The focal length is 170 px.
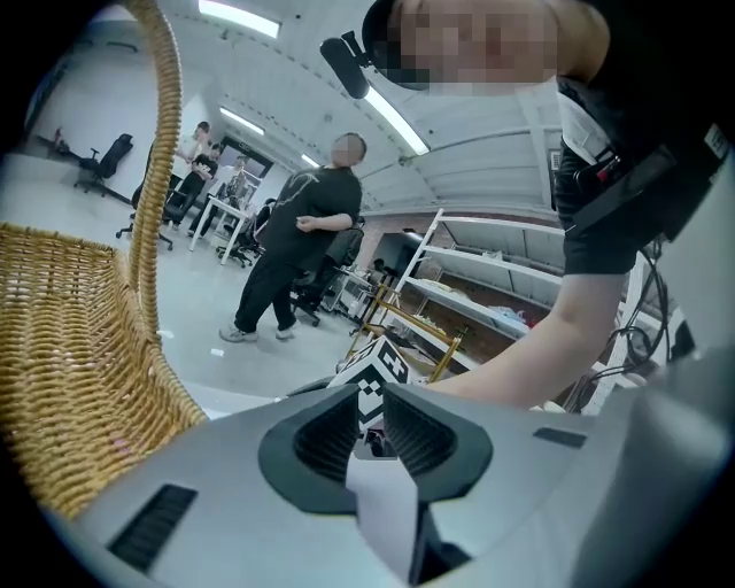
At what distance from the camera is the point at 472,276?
189.5 cm

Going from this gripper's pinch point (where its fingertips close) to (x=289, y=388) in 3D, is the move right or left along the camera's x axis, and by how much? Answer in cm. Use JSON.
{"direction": "left", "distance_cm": 48.0}

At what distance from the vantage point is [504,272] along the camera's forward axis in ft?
4.266

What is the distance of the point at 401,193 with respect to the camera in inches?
138.14

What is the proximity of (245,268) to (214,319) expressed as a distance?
1823 mm

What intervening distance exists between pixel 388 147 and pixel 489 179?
1672mm

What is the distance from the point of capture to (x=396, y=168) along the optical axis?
2762 millimetres

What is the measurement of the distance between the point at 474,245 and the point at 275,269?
225.5 centimetres

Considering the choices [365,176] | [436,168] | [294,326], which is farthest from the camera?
[365,176]

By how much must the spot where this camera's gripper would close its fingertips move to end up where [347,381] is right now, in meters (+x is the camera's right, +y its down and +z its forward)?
(-0.034, 0.033, 0.060)

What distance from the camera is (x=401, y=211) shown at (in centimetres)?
358.5

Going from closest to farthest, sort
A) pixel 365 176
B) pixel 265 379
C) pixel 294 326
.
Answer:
pixel 265 379, pixel 294 326, pixel 365 176

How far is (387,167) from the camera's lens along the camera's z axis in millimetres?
2853

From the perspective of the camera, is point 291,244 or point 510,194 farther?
point 510,194

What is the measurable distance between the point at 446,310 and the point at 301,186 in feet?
6.585

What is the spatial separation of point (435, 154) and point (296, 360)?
10.139ft

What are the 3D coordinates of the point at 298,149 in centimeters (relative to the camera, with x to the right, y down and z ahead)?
(-170.2, -343.4, 308.2)

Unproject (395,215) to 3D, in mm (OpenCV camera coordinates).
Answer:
(547, -1946, 3782)

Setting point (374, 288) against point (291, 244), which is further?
point (374, 288)

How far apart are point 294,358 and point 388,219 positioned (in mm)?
3742

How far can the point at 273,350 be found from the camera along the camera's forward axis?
1115 mm

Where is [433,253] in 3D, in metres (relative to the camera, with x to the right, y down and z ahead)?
(0.695, -0.517, 1.866)

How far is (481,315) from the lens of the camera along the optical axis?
1.428m

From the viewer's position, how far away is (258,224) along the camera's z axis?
2.270 metres

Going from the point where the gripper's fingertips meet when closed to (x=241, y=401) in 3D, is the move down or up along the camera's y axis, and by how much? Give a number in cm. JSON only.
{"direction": "down", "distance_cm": 13.5}

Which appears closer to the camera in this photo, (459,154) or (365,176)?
(459,154)

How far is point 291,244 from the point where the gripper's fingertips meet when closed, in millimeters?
1036
